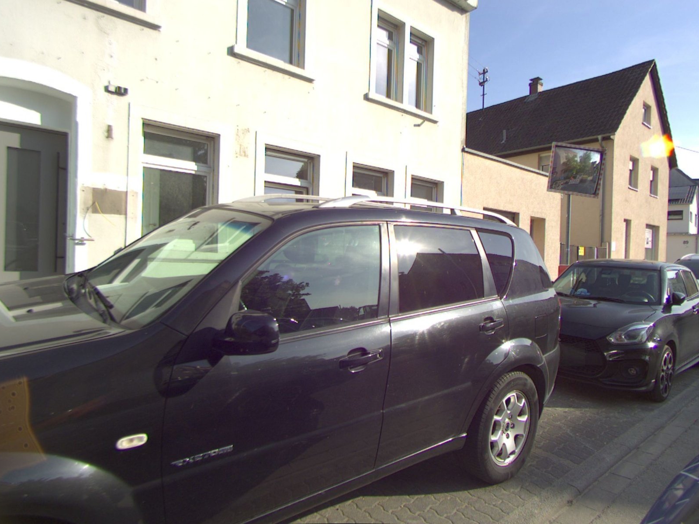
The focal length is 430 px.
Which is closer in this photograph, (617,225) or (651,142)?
(617,225)

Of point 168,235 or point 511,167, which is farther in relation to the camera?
point 511,167

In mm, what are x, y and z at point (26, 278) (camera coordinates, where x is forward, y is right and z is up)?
(2403, -1803, -90)

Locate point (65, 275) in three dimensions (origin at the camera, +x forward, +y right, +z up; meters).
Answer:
(2.42, -1.60, -0.07)

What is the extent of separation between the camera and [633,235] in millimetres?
18918

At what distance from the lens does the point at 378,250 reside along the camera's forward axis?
7.46 ft

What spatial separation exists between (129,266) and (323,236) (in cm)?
132

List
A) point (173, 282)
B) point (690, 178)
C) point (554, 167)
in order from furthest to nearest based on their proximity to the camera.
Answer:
point (690, 178)
point (554, 167)
point (173, 282)

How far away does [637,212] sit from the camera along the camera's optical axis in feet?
62.5

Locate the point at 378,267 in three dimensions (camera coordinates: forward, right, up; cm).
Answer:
(225, 15, -3)

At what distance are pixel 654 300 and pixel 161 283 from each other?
5.48 metres

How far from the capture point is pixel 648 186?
1991 cm

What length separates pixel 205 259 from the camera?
186 centimetres

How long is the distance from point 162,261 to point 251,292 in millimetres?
1430

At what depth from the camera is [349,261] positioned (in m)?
2.11

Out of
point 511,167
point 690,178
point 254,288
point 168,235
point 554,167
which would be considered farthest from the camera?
point 690,178

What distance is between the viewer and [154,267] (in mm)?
1958

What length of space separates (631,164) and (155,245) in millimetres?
21210

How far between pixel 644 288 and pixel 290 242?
6.15m

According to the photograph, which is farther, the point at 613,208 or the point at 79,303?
the point at 613,208

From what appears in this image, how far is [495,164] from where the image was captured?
12.0 m

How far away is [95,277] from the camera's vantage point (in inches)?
89.6

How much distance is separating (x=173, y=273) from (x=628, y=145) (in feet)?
69.3
